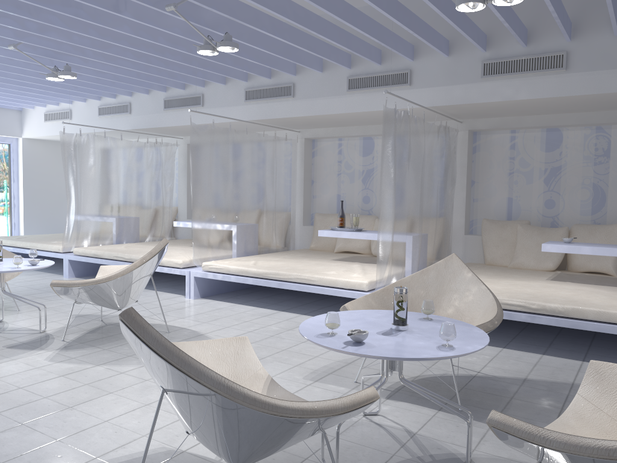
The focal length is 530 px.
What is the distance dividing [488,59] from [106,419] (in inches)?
168

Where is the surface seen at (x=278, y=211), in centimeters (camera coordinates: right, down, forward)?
(-39, -25, 694)

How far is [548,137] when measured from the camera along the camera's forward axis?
5.73m

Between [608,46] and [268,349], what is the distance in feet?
12.0

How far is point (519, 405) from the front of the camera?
2914mm

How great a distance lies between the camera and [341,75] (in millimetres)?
5701

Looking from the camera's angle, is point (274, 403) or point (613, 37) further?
point (613, 37)

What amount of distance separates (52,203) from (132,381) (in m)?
7.50

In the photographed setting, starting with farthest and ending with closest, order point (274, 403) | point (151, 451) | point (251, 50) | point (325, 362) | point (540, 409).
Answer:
point (251, 50), point (325, 362), point (540, 409), point (151, 451), point (274, 403)

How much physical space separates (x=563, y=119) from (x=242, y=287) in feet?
12.9

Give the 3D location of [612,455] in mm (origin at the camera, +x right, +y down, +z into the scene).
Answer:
(784, 578, 1379)

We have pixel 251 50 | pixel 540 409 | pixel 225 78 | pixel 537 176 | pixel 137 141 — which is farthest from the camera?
pixel 137 141

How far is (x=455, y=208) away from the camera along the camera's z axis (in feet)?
20.1

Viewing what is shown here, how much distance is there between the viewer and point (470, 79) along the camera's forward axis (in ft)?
16.3

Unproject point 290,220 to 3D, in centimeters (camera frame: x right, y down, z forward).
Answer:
(-25, -14, 715)

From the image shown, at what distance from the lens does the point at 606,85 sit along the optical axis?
14.4 ft

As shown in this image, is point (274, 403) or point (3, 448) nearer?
point (274, 403)

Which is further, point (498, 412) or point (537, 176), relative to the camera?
point (537, 176)

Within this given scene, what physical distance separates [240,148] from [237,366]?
4.20 metres

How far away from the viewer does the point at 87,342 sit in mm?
3973

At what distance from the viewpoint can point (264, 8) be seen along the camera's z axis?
12.6ft

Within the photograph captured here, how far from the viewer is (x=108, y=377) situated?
10.6 ft

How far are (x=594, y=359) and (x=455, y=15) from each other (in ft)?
8.99
